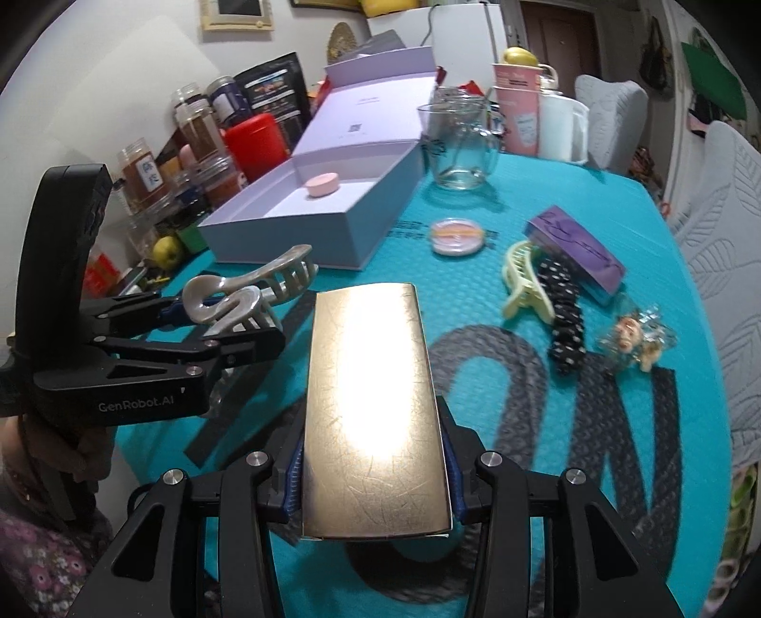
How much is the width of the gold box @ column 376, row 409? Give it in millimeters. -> about 45mm
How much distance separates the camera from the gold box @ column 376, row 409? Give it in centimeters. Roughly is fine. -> about 9cm
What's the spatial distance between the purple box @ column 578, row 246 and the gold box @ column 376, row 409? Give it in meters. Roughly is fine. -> about 0.20m
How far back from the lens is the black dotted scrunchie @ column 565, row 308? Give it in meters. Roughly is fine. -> about 0.15m
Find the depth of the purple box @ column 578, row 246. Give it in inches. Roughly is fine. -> about 7in
